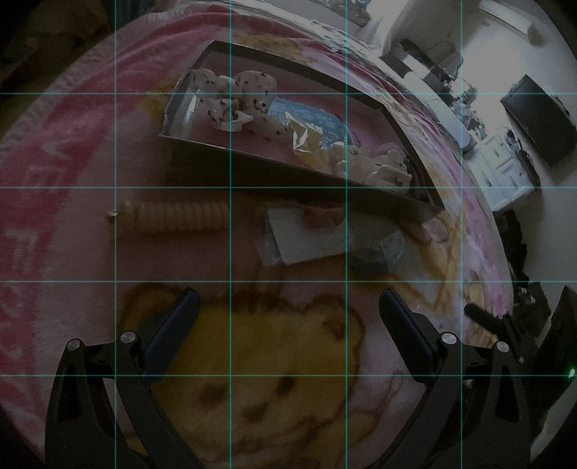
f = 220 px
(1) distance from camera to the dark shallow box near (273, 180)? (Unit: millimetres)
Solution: About 146 mm from the camera.
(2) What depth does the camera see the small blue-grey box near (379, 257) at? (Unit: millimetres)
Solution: It's roughly 146 mm from the lens.
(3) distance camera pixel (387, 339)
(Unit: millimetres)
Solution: I'd estimate 147 mm.
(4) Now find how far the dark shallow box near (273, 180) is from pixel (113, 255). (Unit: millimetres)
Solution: Best guess: 112 mm.
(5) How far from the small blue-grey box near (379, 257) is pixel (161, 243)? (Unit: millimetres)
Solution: Roughly 140 mm in a straight line.
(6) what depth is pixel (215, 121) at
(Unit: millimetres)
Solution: 135 mm.
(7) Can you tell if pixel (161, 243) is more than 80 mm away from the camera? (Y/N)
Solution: Y
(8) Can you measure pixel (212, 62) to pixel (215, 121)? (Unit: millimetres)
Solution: I get 177 mm.
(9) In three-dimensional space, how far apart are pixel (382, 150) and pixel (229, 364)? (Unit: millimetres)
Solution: They're about 271 mm apart.
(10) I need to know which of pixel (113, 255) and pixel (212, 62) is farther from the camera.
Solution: Probably pixel (212, 62).
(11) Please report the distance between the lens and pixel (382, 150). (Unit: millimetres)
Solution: Estimated at 248 mm.
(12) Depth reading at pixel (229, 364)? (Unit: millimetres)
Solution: Estimated at 99 mm.
